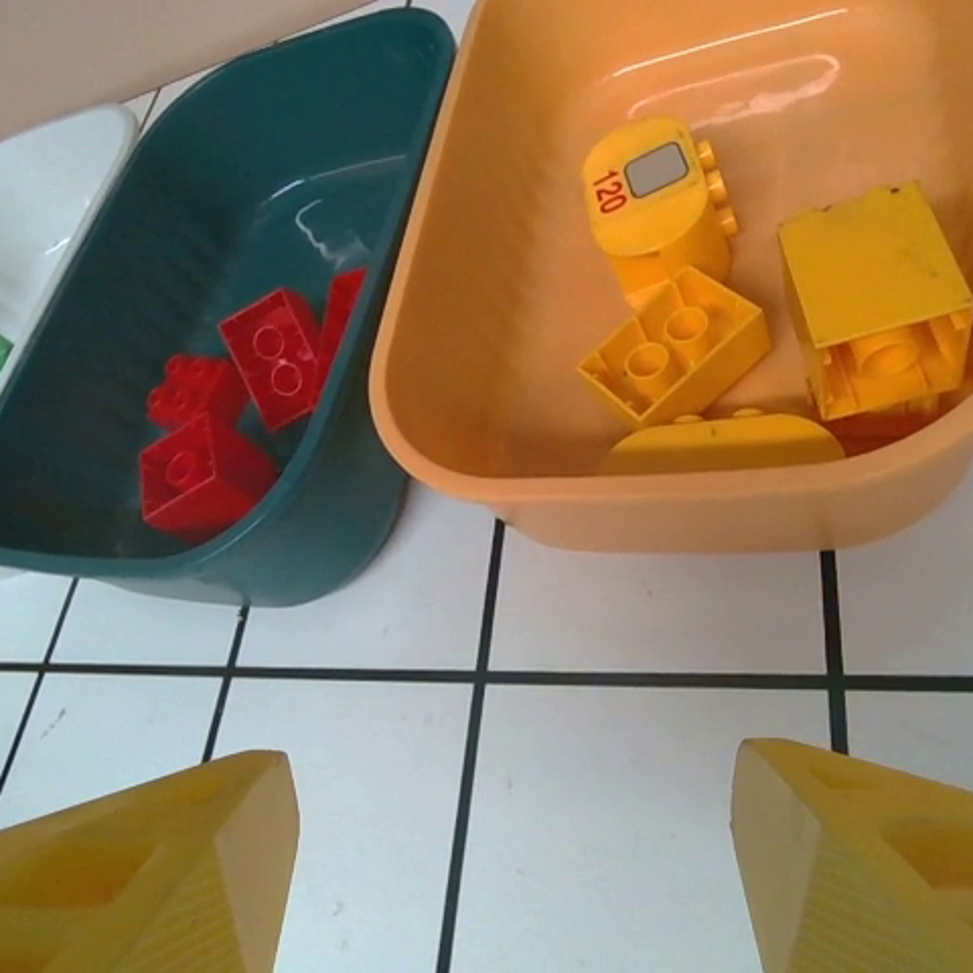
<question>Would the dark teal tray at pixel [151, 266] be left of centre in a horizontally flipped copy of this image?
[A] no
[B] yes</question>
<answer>[A] no</answer>
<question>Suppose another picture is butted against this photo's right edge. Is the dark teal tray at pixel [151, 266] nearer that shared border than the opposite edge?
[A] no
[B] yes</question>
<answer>[A] no</answer>
